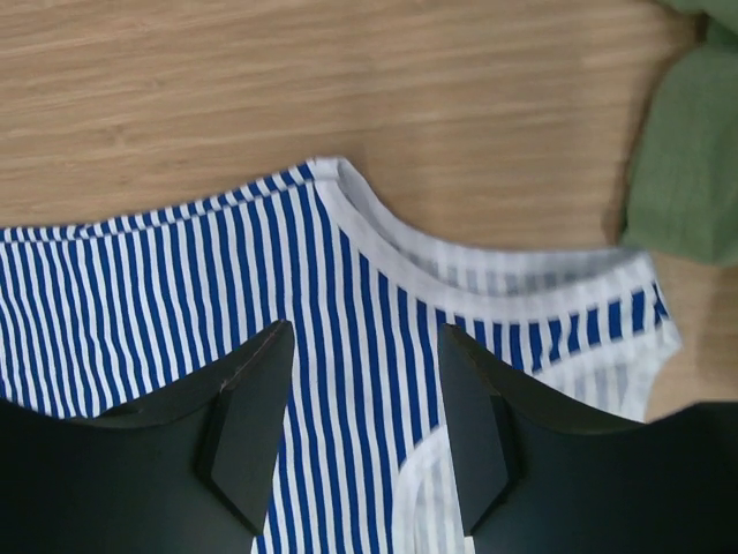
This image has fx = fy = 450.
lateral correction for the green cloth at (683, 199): right
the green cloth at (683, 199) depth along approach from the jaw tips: 6.4 cm
